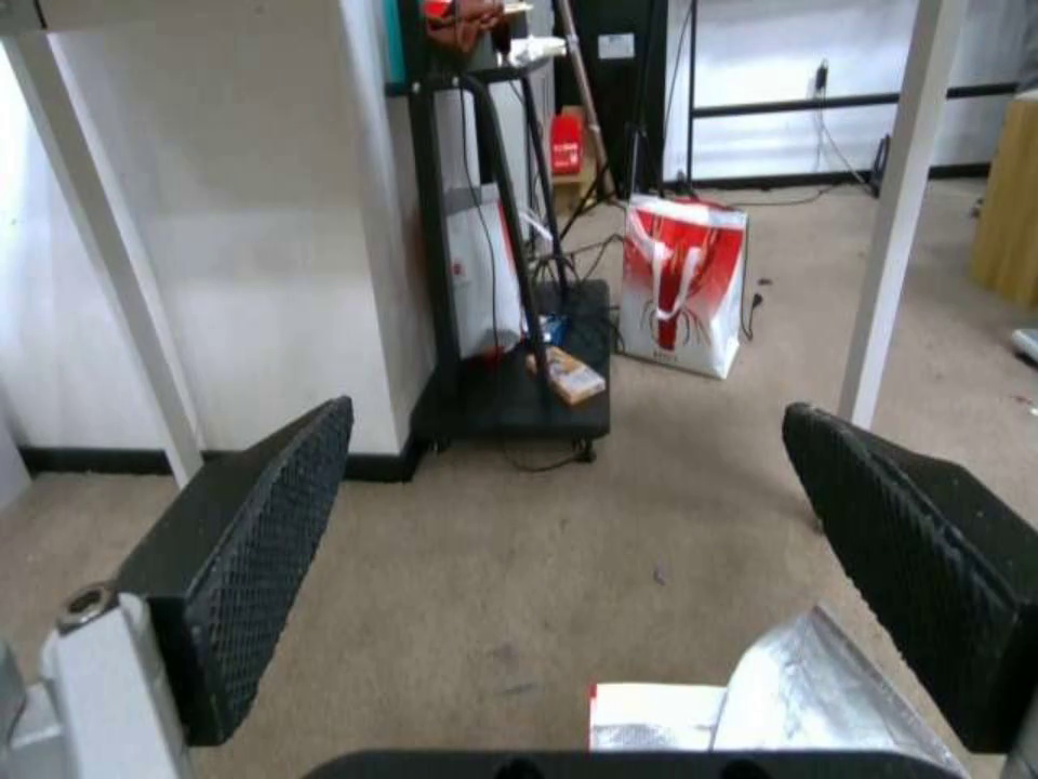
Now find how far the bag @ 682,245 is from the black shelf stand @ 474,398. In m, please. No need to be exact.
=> Roughly 0.56 m
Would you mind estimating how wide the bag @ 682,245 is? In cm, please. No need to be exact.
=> Roughly 28 cm
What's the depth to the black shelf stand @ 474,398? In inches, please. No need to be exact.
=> Roughly 45 in
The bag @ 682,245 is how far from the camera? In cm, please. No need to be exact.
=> Roughly 122 cm
